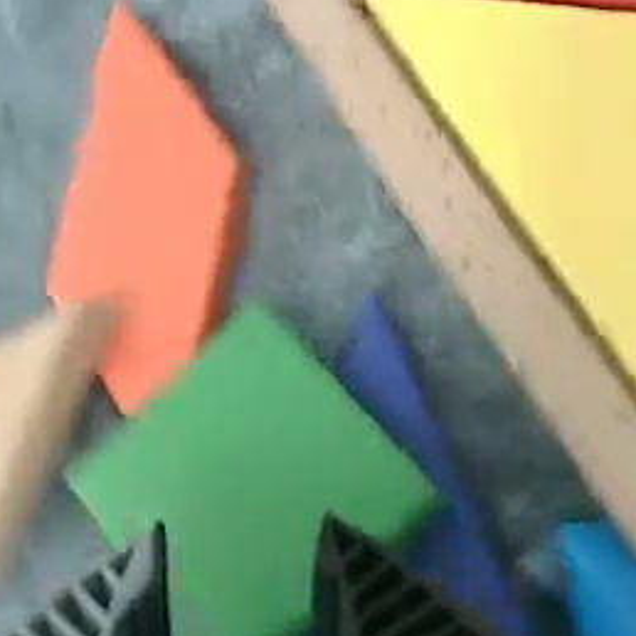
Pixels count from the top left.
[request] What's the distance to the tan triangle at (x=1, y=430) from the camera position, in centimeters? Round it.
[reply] Approx. 16 centimeters
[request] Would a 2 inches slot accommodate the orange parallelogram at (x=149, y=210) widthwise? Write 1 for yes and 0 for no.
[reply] 1
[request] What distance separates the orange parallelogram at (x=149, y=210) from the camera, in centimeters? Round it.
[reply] Approx. 16 centimeters
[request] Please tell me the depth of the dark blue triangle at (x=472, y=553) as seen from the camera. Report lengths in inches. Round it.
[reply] Approx. 6 inches
